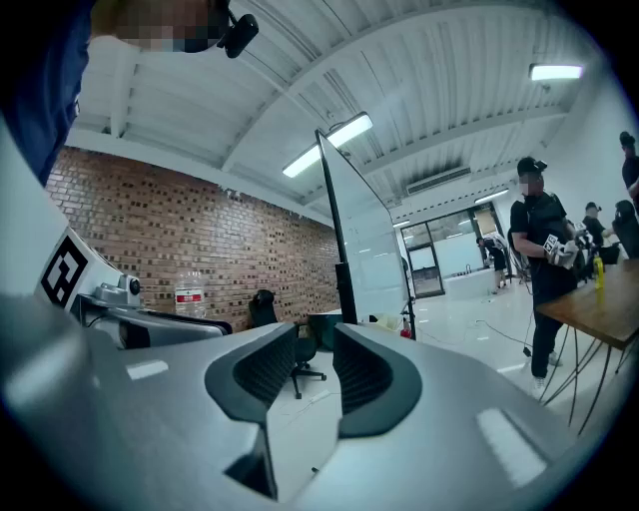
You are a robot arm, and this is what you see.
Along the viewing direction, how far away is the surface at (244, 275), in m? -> The depth is 1.414 m.
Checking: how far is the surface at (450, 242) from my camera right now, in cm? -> 299.6 cm from the camera.
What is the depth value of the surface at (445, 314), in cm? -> 207.7 cm from the camera.
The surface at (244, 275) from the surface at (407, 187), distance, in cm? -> ~276.3 cm
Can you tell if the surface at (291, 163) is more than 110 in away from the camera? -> no
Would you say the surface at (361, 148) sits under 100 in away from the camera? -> yes
